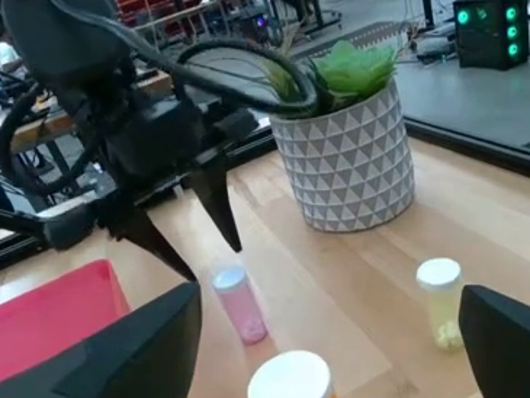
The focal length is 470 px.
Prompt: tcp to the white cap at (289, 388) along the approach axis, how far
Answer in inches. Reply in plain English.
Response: The forward distance from the fingertips along the tool axis to the white cap at (289, 388) is 4.0 in.

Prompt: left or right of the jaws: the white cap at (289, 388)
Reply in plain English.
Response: To bring the tool in line with the white cap at (289, 388), nudge it left.

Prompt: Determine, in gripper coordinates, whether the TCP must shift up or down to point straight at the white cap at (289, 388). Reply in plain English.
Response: For pointing at the white cap at (289, 388), the required vertical shift in the end effector's frame is down.

